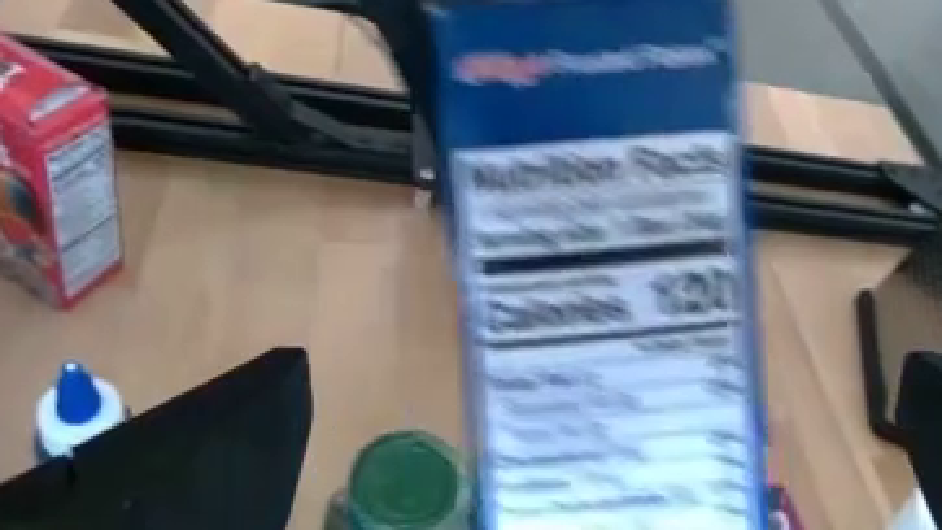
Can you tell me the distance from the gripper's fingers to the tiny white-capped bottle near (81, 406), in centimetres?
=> 25.1cm.
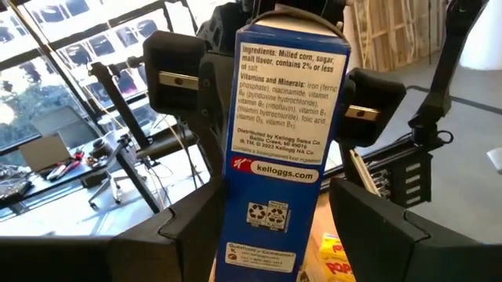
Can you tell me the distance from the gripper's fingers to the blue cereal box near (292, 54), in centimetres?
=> 5.5cm.
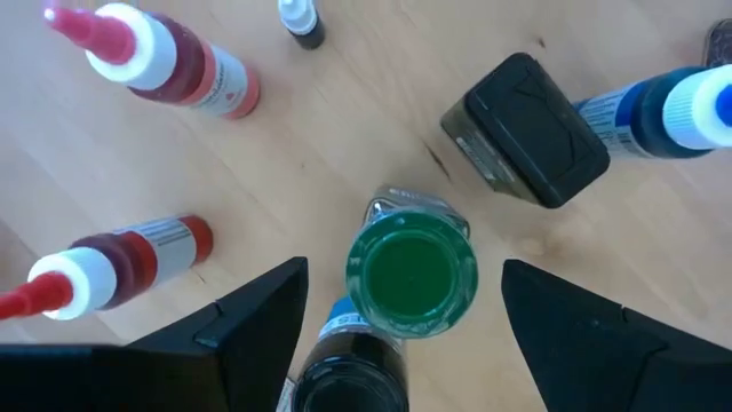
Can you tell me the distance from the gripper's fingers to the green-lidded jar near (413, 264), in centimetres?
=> 1.4cm.
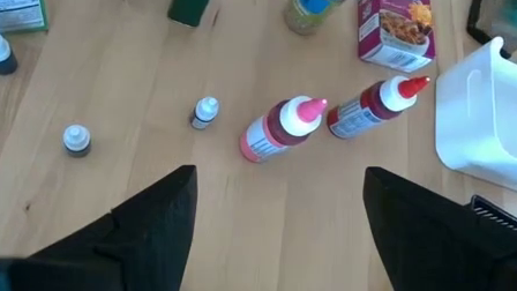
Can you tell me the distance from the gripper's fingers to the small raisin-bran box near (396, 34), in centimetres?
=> 34.9cm.
